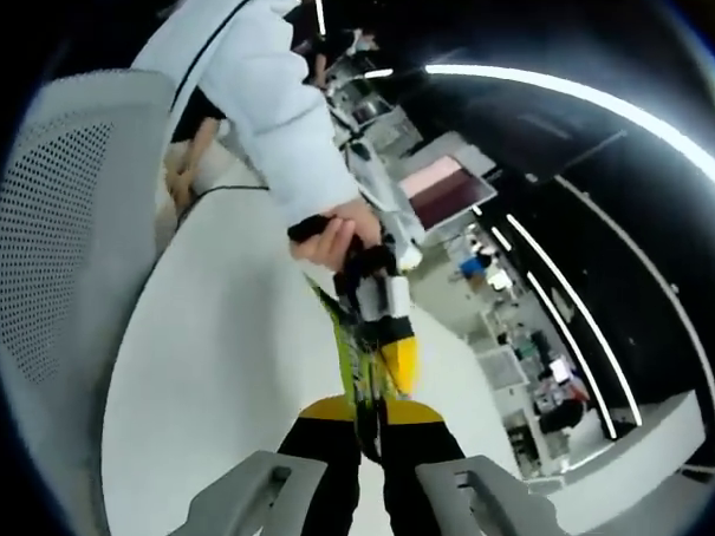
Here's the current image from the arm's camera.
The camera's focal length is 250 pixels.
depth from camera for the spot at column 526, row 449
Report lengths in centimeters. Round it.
185 cm.
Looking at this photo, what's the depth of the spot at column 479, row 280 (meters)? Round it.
2.73 m.
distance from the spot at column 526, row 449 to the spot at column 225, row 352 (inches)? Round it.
132 in.
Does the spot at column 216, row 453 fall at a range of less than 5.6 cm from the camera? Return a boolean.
False
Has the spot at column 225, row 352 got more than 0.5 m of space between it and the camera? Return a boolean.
False
